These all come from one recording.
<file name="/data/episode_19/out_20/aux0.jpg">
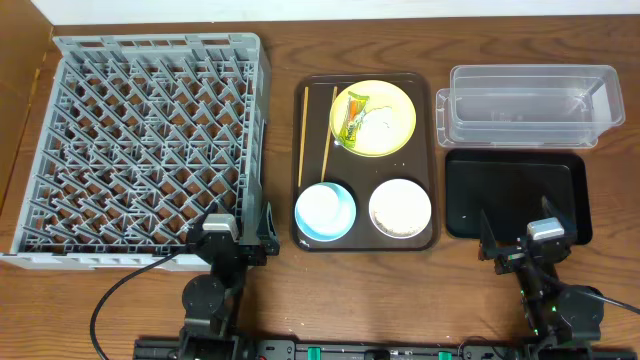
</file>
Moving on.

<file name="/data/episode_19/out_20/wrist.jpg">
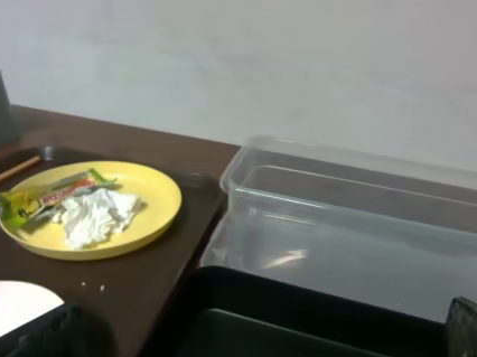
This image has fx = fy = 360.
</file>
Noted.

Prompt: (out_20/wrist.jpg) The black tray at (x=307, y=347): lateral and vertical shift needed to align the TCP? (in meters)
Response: right: 0.037; down: 0.152

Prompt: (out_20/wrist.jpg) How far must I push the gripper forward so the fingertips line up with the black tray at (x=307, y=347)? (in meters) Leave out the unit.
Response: 0.139

